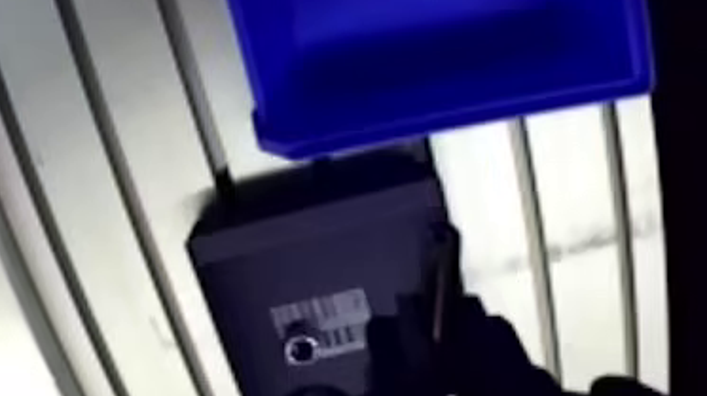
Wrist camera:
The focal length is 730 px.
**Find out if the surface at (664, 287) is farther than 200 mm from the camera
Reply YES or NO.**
YES

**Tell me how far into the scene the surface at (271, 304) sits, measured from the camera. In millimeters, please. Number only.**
378

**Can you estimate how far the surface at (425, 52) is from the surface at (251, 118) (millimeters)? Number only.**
90

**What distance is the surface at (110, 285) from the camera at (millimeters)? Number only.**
379

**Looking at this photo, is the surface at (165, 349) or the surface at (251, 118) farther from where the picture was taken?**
surface at (165, 349)

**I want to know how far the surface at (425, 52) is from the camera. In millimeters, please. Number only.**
342

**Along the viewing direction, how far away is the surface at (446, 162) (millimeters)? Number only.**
363

